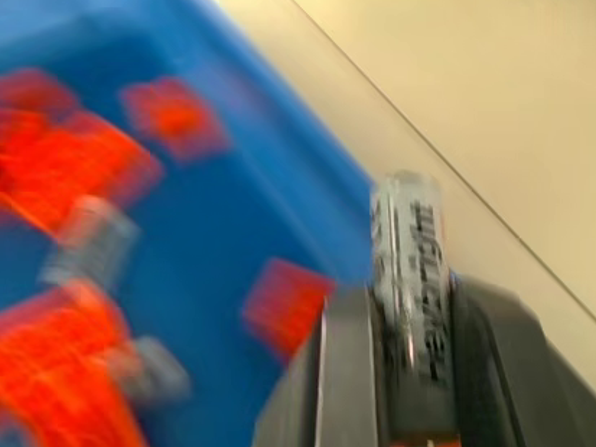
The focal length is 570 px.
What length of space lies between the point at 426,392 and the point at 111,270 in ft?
0.60

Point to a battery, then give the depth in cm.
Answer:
[410, 263], 9.5 cm

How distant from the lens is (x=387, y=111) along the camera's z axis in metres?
0.32

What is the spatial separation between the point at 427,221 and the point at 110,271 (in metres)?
0.17

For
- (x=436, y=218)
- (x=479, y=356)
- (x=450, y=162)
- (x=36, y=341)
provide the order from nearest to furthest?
(x=479, y=356) → (x=436, y=218) → (x=36, y=341) → (x=450, y=162)

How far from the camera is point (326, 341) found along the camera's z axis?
0.07 m

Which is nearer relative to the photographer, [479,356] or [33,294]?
[479,356]

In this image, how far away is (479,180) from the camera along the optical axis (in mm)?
288

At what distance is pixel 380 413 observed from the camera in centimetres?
6.2

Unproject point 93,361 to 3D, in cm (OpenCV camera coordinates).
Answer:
(-7.4, 5.0, 20.6)

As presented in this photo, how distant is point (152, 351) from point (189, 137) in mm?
113

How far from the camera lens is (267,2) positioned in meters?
0.37

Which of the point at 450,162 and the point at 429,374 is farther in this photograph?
the point at 450,162

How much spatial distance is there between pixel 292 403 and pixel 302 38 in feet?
1.03

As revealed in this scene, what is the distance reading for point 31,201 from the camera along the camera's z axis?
259mm

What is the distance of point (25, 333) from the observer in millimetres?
215

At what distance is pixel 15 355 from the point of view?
21.0 cm

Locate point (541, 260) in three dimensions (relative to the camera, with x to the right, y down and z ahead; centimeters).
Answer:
(11.4, 1.7, 26.1)
